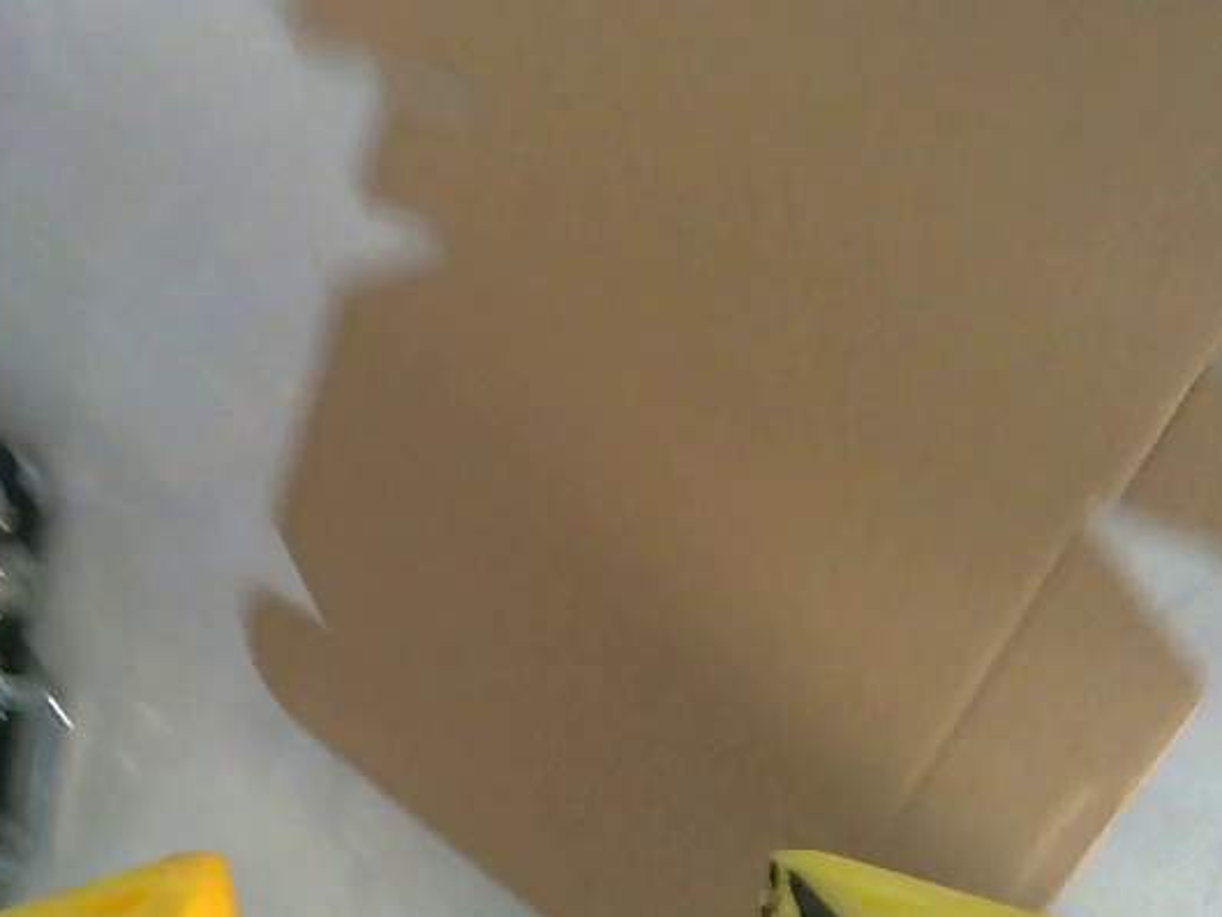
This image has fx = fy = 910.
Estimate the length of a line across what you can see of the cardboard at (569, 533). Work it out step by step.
True span ≈ 24.7 cm
Opposite edges: (285, 533), (1077, 533)
Span in pixels = 1077 - 285 = 792 px
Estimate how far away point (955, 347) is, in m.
0.214
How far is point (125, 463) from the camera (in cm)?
38.5
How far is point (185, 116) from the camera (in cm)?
34.3
